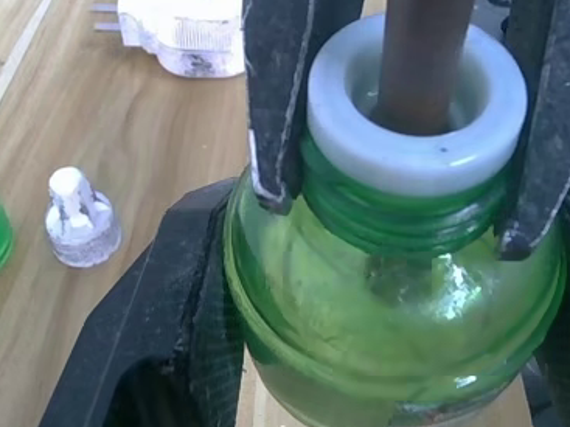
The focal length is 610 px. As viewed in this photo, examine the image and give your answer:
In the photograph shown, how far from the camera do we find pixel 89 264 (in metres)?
0.256

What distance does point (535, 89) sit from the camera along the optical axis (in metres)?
0.060

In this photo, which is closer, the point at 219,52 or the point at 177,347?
the point at 177,347

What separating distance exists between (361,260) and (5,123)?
0.916ft

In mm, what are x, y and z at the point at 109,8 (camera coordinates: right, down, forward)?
(-103, -120, 356)

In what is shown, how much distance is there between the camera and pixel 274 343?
0.072 meters

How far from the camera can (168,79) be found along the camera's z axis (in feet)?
1.062

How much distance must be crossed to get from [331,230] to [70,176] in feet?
0.613

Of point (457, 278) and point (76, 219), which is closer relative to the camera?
point (457, 278)

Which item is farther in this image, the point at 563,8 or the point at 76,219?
the point at 76,219

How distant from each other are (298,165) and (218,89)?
26.1 cm

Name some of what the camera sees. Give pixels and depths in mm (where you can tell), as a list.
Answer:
- small clear cap [81, 221]
- mosquito repellent heater [190, 16]: 303 mm
- green liquid bottle [395, 294]: 66 mm

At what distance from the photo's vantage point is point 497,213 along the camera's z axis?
0.062 m

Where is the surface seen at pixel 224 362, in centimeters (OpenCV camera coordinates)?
(-0.7, 1.7, 7.3)

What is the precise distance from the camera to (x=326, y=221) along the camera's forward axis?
0.064 meters

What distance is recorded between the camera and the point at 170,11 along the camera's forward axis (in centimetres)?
30.4

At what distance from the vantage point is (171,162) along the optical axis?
290mm

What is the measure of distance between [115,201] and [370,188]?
0.233 meters
